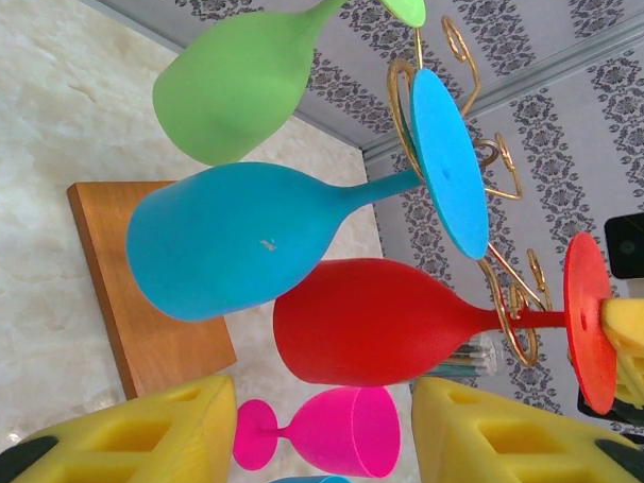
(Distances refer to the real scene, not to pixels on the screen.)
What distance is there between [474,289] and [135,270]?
0.727 meters

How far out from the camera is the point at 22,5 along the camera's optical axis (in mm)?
400

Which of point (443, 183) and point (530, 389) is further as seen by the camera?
point (530, 389)

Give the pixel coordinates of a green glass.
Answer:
(238,86)

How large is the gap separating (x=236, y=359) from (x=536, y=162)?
0.651 m

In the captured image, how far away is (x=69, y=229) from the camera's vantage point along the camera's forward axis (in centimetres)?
37.6

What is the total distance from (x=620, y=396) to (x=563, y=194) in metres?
0.624

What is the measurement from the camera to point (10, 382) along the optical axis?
309mm

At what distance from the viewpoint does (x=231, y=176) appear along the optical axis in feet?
0.646

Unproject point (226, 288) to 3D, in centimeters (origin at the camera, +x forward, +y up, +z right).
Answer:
(19.7, -2.2, -4.5)

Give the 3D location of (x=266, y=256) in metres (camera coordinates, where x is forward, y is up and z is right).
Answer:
(0.190, -0.007, -0.025)

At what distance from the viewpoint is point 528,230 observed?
2.543 feet

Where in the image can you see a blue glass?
(233, 240)

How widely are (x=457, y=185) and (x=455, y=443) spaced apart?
113 mm

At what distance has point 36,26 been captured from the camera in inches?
15.95

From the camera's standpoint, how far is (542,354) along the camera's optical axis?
739 mm

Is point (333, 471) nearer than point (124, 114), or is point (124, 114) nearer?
point (333, 471)

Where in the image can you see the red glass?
(382, 320)

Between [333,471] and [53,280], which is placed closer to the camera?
[53,280]

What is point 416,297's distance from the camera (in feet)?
0.755
